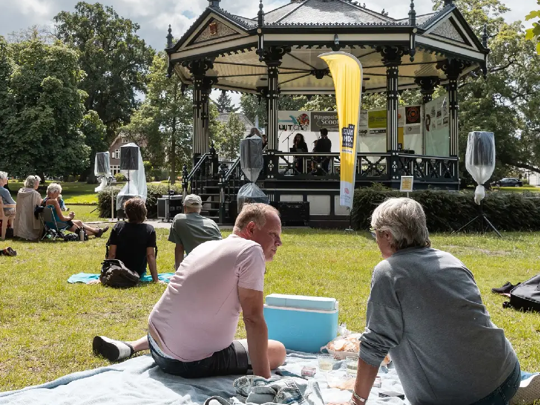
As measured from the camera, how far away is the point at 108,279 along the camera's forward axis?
760cm

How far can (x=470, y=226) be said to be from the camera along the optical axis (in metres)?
17.0

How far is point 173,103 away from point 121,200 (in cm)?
2666

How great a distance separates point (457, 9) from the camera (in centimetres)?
1912

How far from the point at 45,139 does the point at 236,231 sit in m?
36.7

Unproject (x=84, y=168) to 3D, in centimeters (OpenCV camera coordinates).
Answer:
(-1257, -232, 4082)

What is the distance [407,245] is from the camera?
11.3 feet

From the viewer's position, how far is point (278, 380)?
12.2 feet

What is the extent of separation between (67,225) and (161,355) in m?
9.96

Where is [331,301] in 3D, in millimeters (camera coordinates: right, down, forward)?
(479, 776, 4976)

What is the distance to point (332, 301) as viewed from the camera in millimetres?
4989

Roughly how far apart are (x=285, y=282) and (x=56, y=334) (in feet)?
11.9

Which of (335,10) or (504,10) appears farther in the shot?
(504,10)

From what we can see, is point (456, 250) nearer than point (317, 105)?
Yes

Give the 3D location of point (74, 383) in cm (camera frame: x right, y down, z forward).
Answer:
(-123, 113, 389)

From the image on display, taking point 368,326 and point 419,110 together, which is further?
point 419,110

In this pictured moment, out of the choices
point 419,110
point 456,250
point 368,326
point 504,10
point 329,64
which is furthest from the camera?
point 504,10

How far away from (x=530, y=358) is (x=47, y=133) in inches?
1440

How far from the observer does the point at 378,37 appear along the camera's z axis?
1771 cm

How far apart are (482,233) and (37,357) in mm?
13477

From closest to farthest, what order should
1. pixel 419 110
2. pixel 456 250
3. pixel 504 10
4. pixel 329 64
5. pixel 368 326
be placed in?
pixel 368 326
pixel 456 250
pixel 329 64
pixel 419 110
pixel 504 10

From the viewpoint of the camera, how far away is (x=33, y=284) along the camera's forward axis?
7.71 meters

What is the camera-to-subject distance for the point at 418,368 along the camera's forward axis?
11.5 ft
